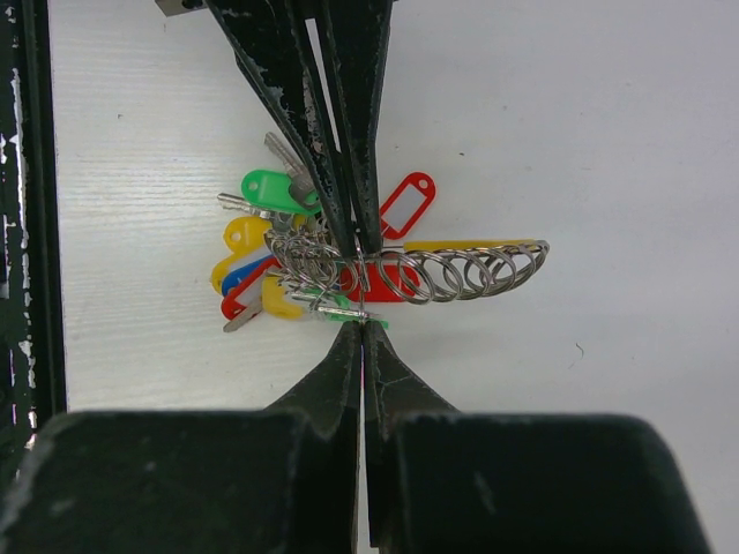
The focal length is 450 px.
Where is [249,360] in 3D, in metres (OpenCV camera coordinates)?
(-0.067, 0.046, 0.253)

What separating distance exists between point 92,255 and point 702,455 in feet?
1.344

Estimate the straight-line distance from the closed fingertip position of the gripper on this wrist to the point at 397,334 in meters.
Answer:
0.124

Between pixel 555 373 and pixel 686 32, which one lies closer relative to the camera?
pixel 555 373

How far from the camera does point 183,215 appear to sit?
25.1 centimetres

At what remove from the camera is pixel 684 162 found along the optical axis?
1.058 feet

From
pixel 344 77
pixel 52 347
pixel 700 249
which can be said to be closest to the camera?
pixel 344 77

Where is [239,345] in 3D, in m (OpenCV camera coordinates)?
(-0.073, 0.038, 0.252)

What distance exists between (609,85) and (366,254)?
0.271m

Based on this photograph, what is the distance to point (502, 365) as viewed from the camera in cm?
28.4

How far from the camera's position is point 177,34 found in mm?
256

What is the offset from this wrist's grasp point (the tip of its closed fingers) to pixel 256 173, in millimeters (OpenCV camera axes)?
(-62, -76, 106)

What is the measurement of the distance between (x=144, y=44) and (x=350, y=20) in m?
0.213

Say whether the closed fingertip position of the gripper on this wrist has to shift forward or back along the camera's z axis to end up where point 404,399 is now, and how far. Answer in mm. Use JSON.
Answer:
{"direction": "back", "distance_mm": 67}

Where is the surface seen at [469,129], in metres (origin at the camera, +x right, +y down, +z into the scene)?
(0.064, -0.096, 0.289)

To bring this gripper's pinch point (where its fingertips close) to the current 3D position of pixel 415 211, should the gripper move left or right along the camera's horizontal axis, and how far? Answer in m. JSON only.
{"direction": "right", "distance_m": 0.030}

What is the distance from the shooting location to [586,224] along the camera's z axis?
30.3 centimetres

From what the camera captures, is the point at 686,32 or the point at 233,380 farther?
the point at 686,32

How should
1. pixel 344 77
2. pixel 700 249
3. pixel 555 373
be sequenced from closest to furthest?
pixel 344 77, pixel 555 373, pixel 700 249

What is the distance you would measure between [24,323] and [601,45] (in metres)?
0.398

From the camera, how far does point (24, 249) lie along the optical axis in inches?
9.13

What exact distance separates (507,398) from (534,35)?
0.243 meters

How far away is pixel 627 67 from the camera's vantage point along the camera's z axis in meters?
0.317

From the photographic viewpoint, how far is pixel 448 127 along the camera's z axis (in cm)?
28.6

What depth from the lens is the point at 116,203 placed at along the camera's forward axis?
0.244 metres

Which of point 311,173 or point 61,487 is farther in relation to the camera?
point 311,173

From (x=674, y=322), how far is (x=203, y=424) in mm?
360
